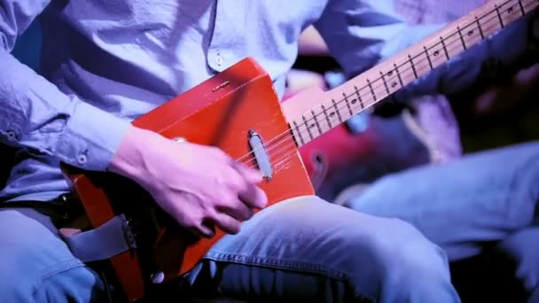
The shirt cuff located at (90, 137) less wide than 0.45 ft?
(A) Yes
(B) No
A
